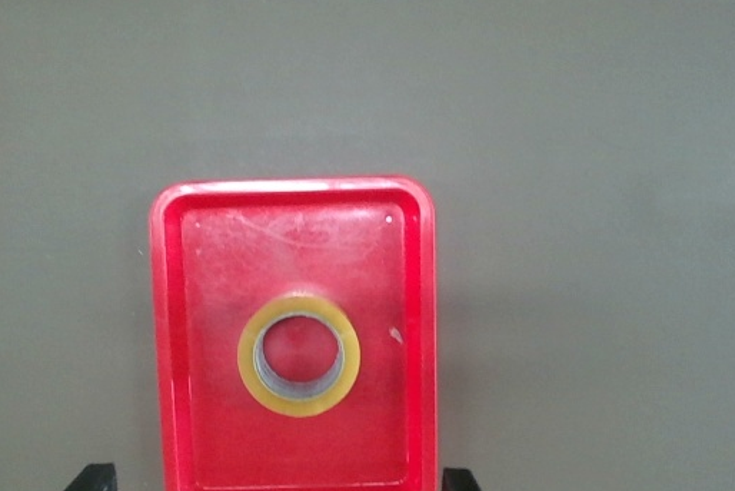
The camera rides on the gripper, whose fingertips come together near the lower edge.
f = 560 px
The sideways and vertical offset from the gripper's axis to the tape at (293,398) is 0.011 meters left and 0.088 meters down.
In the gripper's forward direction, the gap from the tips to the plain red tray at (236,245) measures 0.388 meters.
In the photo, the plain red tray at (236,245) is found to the left of the gripper.
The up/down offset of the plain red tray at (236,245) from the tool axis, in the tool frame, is 0.049 meters up.
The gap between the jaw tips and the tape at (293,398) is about 0.347 meters.
